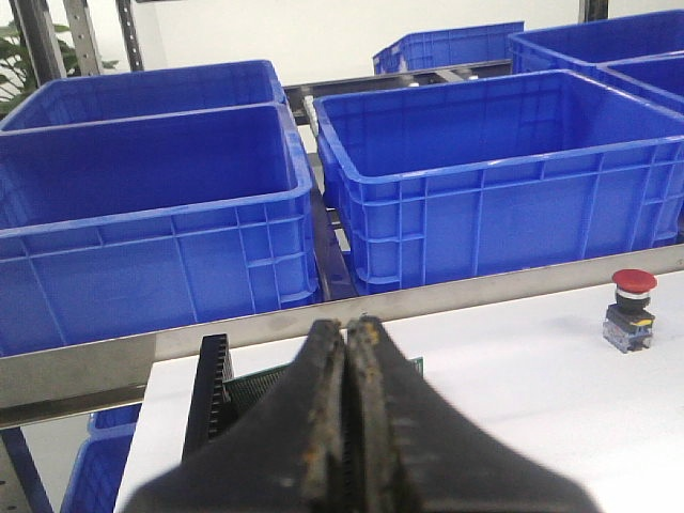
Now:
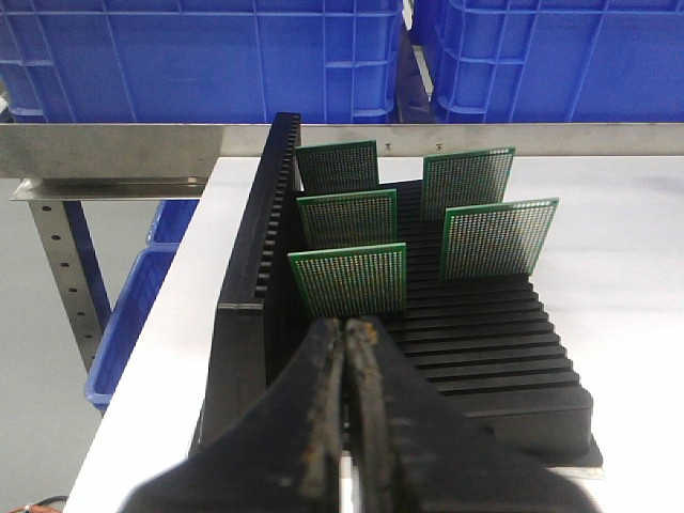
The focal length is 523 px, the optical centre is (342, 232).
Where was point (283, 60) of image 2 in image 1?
[207, 267]
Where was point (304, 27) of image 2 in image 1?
[222, 238]
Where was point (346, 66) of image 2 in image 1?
[267, 264]
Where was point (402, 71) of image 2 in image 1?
[322, 244]
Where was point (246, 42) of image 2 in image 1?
[169, 259]
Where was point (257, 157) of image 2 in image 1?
[192, 356]
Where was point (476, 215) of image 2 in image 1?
hidden
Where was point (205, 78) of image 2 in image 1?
[133, 294]
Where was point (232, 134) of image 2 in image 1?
[165, 339]
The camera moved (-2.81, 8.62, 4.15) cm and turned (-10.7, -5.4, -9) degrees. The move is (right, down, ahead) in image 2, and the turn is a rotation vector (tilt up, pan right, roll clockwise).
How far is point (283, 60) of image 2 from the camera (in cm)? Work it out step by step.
Same point in image 1: (207, 267)
Lens distortion: small
With the camera's turn undone = (207, 267) rotated by (10.7, 5.4, 9) degrees = (261, 152)
Parallax in y = 152 - 60 = 92 px
Pixels from centre = 152 - 232 = -80 px
Depth = (focal length * move down - pixels from centre * move ahead) / parallax = (523 * 8.62 - (-80) * 4.15) / 92 = (4508.26 - (-332)) / 92 = 4840.26 / 92 = 52.6 cm
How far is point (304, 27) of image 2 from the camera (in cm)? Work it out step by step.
Same point in image 1: (222, 238)
Lens distortion: small
With the camera's turn undone = (222, 238) rotated by (10.7, 5.4, 9) degrees = (279, 125)
Parallax in y = 125 - 27 = 98 px
Pixels from centre = 125 - 232 = -107 px
Depth = (focal length * move down - pixels from centre * move ahead) / parallax = (523 * 8.62 - (-107) * 4.15) / 98 = (4508.26 - (-444.05)) / 98 = 4952.31 / 98 = 50.5 cm
